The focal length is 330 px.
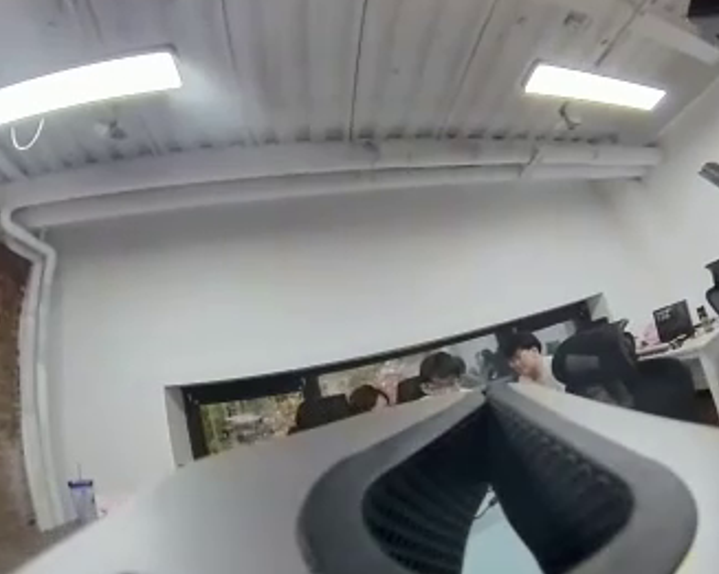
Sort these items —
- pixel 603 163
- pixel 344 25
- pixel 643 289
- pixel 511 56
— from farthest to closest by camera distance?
1. pixel 643 289
2. pixel 603 163
3. pixel 511 56
4. pixel 344 25

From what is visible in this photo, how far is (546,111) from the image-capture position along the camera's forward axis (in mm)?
2101

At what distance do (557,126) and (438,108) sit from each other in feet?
3.914

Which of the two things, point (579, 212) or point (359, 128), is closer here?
point (359, 128)

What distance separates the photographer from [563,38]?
1426mm

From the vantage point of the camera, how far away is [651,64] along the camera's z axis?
148.8cm

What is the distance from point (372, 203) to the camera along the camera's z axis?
251.6 cm

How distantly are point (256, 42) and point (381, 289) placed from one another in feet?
5.530

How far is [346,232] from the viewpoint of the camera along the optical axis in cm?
244.2

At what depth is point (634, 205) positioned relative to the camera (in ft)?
7.723

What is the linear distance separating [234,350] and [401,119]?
74.97 inches

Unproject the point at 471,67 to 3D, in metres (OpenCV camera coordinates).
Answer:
(0.635, -1.375, 1.701)

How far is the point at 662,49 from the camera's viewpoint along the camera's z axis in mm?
1327

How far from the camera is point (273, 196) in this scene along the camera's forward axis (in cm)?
197.8

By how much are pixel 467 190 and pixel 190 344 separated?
234.7 cm

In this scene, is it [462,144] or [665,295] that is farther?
[665,295]

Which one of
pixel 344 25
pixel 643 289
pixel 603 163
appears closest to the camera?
pixel 344 25

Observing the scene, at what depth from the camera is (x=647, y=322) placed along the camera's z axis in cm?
234.7

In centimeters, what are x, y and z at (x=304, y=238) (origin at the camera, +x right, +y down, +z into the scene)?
(-39.5, -33.5, 241.0)

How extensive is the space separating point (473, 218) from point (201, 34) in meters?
2.220

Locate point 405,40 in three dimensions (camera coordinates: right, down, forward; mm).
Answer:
(181, -1348, 1524)

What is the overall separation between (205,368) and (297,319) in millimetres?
657

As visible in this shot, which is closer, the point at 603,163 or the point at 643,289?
the point at 603,163
